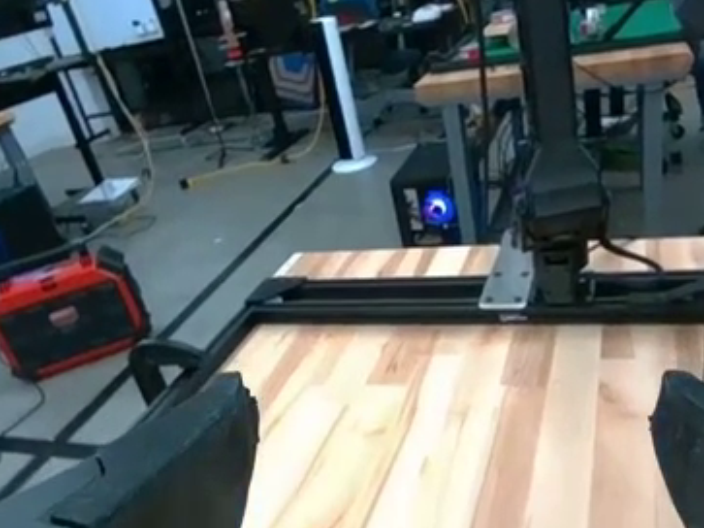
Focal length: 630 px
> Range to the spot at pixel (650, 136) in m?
About 1.85 metres from the camera.
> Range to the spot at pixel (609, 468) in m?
About 0.45 metres from the camera.
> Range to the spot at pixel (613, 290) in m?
About 0.65 metres from the camera.
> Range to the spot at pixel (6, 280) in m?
About 2.61 metres from the camera.
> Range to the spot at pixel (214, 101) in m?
About 5.38 metres from the camera.
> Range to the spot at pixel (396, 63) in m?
About 4.60 metres from the camera.
